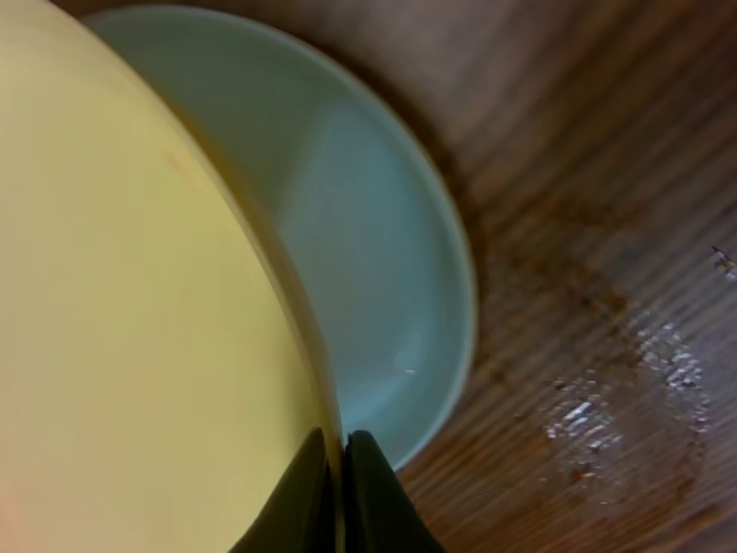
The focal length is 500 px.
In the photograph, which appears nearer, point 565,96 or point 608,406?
point 565,96

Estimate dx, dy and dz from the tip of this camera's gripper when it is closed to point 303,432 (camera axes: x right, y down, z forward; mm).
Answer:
(-7, -3, 4)

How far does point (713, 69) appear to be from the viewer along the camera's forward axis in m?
0.13

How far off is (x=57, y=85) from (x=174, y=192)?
29mm

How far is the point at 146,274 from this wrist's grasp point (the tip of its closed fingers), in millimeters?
52

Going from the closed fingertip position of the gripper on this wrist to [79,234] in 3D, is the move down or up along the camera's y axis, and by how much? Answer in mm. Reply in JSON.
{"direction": "up", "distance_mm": 43}

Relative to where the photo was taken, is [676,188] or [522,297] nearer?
[676,188]

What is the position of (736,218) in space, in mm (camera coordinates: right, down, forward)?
(102, -16, 143)

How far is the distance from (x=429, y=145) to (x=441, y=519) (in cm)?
15.6

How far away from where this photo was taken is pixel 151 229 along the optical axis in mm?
94

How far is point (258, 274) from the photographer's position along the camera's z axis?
0.09 meters

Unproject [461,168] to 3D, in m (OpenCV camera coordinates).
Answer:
(0.028, -0.033, 0.153)

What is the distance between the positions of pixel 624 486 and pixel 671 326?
6.7 cm

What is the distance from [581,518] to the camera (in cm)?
19.6

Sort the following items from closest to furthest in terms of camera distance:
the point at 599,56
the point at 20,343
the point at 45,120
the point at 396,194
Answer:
the point at 45,120, the point at 20,343, the point at 599,56, the point at 396,194

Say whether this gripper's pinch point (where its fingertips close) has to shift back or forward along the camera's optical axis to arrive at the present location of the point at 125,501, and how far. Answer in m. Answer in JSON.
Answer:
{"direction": "forward", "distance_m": 0.023}

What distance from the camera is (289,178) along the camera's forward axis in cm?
16.2

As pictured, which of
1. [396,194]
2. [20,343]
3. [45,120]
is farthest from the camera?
[396,194]

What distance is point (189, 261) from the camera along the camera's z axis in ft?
0.31

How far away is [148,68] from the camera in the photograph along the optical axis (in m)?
0.16

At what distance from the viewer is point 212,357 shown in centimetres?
10.0

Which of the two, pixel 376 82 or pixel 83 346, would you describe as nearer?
pixel 83 346

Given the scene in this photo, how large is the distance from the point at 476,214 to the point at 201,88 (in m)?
0.10

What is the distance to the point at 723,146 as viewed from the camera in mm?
137

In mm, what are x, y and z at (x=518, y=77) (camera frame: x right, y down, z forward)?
(41, -55, 140)

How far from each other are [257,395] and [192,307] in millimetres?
22
